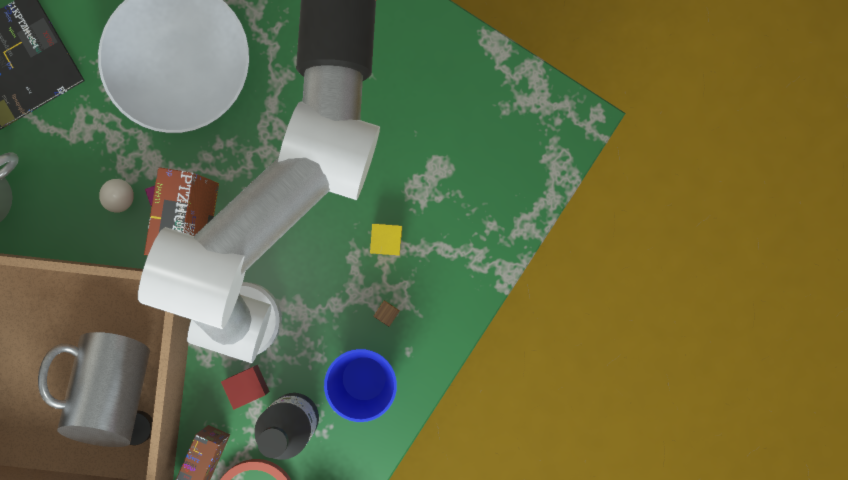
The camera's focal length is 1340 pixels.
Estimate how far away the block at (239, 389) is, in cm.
154.6
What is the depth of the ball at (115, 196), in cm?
154.3
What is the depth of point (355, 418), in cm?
150.6
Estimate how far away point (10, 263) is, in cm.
148.4
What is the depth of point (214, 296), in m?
1.112
